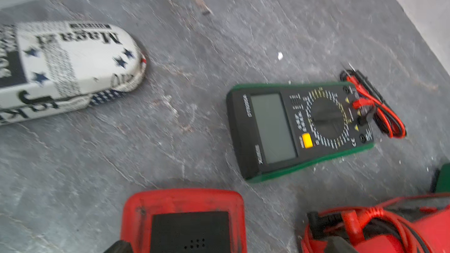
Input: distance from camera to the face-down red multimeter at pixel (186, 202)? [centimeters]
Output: That's 14.4 cm.
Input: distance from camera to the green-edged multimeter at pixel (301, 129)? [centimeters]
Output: That's 20.6 cm.
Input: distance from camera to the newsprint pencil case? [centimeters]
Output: That's 13.1 cm.
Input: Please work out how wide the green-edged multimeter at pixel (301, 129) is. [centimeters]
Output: Around 8.0 cm, I'd say.
